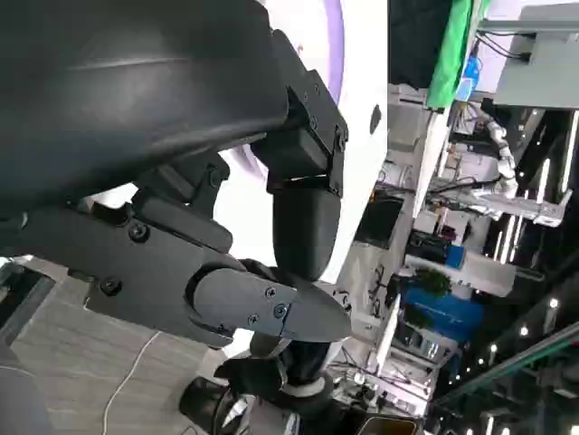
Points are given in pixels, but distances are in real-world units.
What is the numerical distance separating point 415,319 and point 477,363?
910mm

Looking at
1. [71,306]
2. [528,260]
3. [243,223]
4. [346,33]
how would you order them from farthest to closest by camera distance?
[528,260]
[71,306]
[346,33]
[243,223]

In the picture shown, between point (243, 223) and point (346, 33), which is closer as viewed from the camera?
point (243, 223)

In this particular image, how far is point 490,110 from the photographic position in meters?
2.26

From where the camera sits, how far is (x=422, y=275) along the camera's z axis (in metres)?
4.94

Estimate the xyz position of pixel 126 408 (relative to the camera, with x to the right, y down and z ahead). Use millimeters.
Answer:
(-610, 690, 1280)

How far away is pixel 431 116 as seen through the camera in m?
1.06

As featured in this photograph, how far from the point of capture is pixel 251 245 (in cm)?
37.4

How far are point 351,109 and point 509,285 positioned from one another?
16.050ft

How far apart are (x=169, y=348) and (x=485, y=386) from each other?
4.45 m

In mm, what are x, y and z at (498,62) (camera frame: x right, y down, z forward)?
(1173, -902, 2020)

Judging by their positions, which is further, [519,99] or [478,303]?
[478,303]

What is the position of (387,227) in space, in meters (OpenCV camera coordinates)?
(0.621, 0.054, 2.378)

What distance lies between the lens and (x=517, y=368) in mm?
3921

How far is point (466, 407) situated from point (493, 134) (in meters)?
4.03

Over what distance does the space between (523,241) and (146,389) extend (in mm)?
4772

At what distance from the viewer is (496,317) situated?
15.024ft

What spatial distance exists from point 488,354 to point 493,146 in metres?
3.43

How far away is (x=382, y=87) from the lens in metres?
0.67

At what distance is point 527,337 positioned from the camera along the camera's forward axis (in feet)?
13.43

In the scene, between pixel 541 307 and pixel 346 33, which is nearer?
pixel 346 33

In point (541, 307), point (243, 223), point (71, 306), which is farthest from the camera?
point (541, 307)

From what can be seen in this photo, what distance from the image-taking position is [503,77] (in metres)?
1.29
